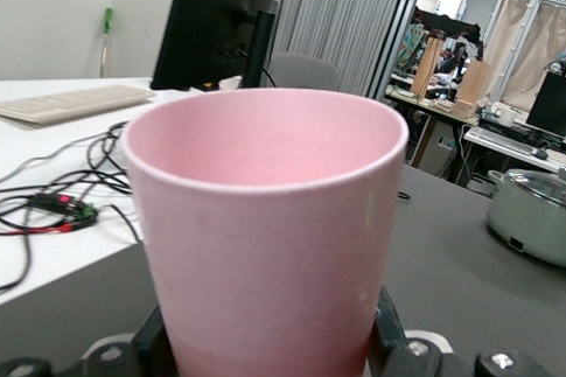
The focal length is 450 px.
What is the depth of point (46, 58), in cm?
229.3
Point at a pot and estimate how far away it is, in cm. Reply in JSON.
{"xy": [553, 220], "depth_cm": 91.8}
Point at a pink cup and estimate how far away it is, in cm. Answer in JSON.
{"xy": [265, 188], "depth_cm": 7.8}
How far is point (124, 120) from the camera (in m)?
1.070
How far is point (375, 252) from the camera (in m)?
0.097
